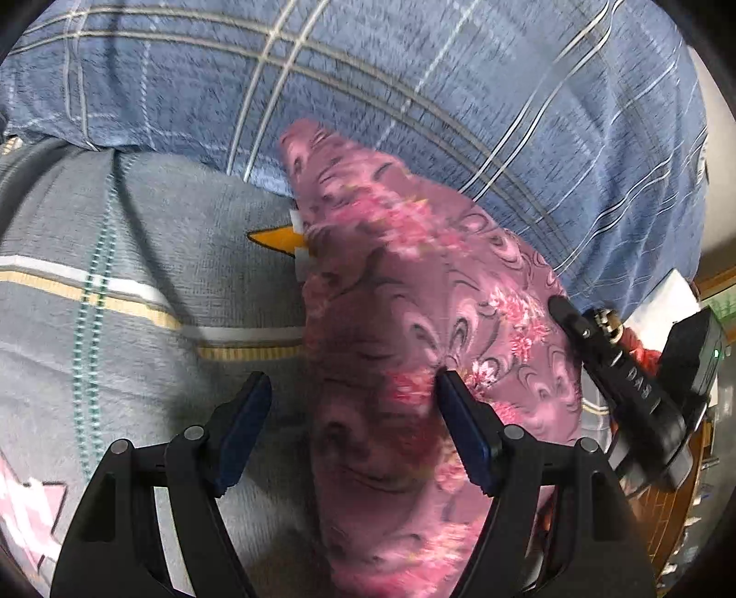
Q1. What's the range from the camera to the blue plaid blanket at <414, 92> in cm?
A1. 13.2 cm

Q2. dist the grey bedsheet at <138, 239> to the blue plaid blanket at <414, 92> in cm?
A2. 18.5 cm

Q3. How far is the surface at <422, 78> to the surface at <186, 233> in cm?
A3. 16.8 cm

